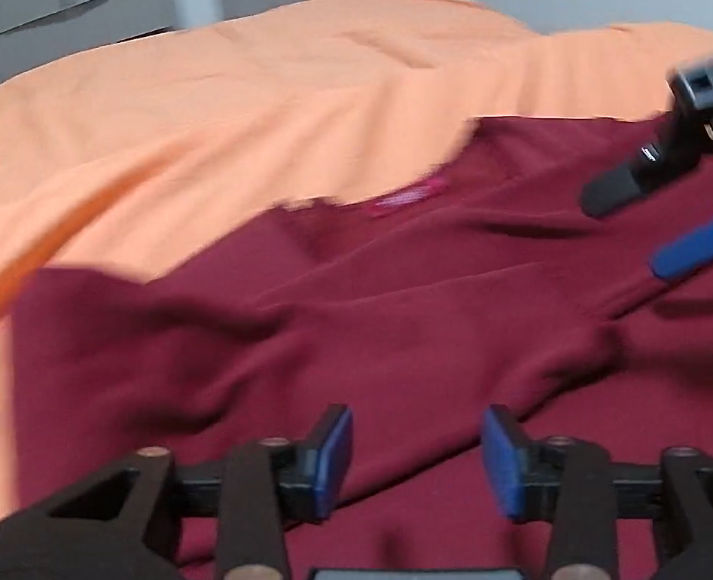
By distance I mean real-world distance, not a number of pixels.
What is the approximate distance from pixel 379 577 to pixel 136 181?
1.285 feet

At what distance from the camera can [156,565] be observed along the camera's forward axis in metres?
0.07

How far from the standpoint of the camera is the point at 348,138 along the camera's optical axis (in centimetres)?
44.2

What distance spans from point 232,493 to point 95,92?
1.03 metres

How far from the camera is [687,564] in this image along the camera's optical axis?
0.06 metres

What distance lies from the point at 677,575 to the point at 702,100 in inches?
5.60

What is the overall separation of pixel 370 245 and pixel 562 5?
87.80 inches

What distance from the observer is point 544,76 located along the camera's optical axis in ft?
1.67

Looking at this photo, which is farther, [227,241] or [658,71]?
[658,71]

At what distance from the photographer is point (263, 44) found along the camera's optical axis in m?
0.96

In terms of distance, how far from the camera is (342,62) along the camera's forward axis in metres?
0.83

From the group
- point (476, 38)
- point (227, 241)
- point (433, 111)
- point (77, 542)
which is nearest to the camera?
point (77, 542)

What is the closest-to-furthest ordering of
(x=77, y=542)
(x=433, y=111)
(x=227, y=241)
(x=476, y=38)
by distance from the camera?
1. (x=77, y=542)
2. (x=227, y=241)
3. (x=433, y=111)
4. (x=476, y=38)

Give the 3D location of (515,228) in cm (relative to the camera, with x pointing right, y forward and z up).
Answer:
(8.8, 30.6, 3.4)

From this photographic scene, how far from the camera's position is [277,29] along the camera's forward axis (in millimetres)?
1023

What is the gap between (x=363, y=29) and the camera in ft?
3.10

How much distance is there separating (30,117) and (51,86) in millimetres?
146

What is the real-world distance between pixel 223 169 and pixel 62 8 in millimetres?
2206

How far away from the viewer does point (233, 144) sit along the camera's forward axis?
433 millimetres

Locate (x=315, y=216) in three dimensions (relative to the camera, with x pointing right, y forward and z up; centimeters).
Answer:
(-2.4, 32.6, 4.2)

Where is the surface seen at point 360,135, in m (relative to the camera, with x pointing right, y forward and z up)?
(0.002, 0.443, 0.123)

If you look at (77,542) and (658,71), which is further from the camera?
(658,71)

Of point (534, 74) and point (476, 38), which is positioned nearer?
point (534, 74)
